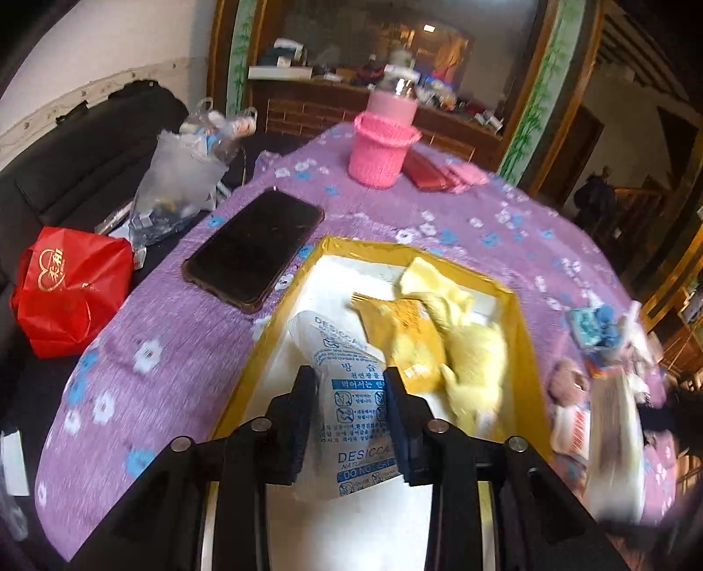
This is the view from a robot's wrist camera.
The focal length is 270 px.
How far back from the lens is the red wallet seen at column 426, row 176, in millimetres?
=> 414 mm
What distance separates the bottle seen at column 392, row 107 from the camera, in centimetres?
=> 28.5 cm
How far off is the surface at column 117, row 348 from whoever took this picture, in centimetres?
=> 14.2 cm
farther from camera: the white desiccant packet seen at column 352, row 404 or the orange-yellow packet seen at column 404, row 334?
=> The orange-yellow packet
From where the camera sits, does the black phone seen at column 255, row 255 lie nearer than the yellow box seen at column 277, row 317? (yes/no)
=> No
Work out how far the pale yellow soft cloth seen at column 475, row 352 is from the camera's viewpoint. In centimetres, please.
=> 17.3 cm
